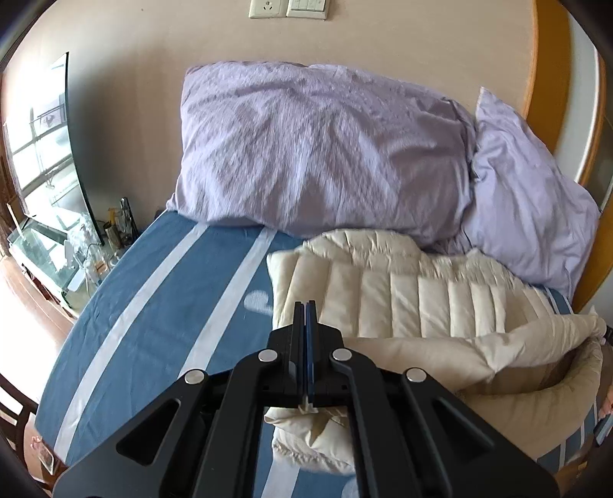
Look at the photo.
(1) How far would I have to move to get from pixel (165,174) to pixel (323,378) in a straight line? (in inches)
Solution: That's roughly 28.5 inches.
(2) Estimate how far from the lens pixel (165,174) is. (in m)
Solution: Its depth is about 0.589 meters.
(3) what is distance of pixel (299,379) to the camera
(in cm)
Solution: Estimated at 7.2 centimeters.
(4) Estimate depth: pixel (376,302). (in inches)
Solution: Approximately 11.1 inches.
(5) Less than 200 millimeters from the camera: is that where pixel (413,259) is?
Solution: nope
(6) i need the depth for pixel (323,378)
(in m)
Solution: Around 0.071 meters.
